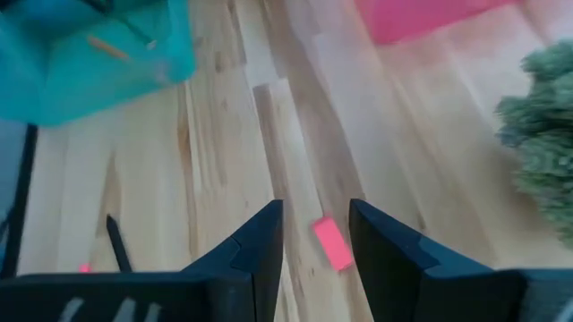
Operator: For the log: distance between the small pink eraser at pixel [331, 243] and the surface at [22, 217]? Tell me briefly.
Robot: approx 379 mm
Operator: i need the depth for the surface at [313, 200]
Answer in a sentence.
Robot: The surface at [313, 200] sits about 291 mm away.
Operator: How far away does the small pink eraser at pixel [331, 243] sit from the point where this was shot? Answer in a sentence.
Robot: Its depth is about 269 mm.
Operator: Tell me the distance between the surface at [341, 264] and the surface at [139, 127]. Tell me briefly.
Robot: 297 mm
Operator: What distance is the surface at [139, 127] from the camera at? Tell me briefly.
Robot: Looks like 369 mm.
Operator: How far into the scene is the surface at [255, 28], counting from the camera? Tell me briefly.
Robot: Roughly 392 mm from the viewpoint.
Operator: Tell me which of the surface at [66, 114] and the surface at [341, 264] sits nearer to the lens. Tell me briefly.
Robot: Looks like the surface at [341, 264].
